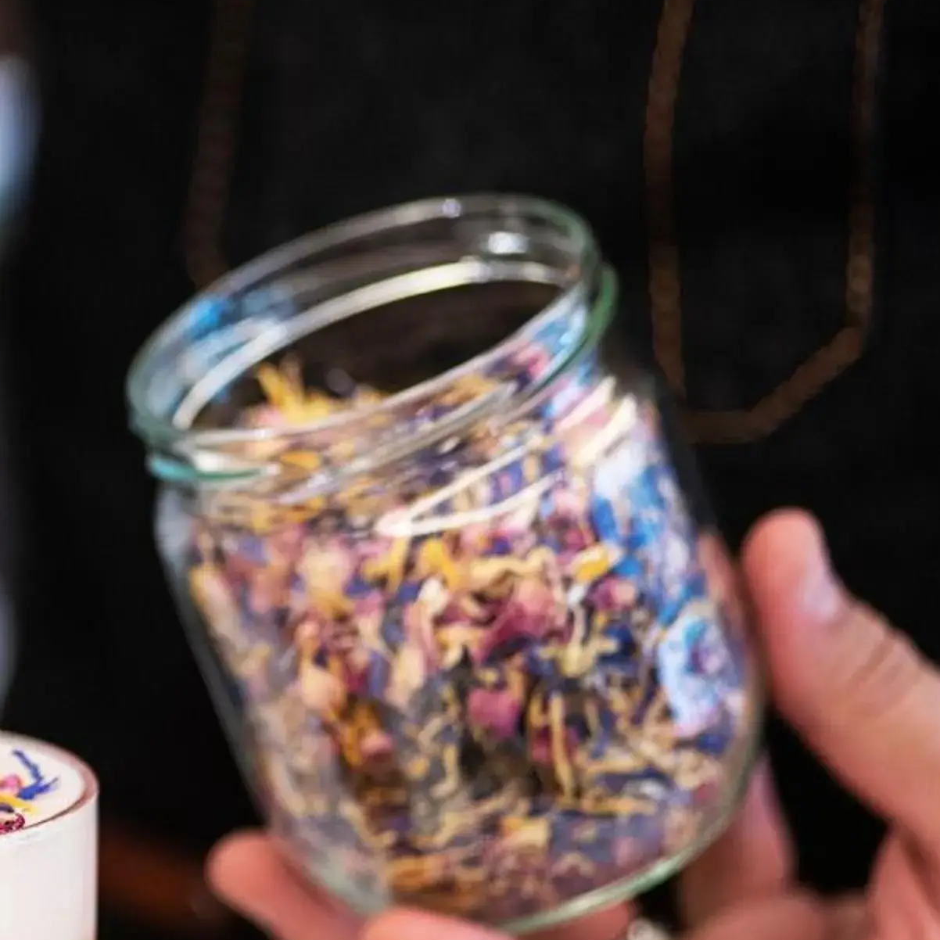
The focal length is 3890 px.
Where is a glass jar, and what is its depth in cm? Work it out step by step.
Location: (446, 563)
Edge pixels: (313, 239), (594, 907)
Apparent span = sqrt((594 - 313)^2 + (907 - 239)^2) = 725 px
Real span: about 11.1 cm
Distance from the camera = focal length * real span / apparent span = 3890 * 11.1 / 725 = 59.6 cm
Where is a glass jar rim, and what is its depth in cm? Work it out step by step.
Location: (353, 237)
Edge pixels: (132, 410), (601, 256)
Apparent span = sqrt((601 - 132)^2 + (410 - 256)^2) = 494 px
Real span: about 8.1 cm
Distance from the camera = focal length * real span / apparent span = 3890 * 8.1 / 494 = 63.8 cm
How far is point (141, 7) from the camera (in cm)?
75.8
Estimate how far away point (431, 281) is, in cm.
66.2
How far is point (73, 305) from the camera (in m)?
0.778
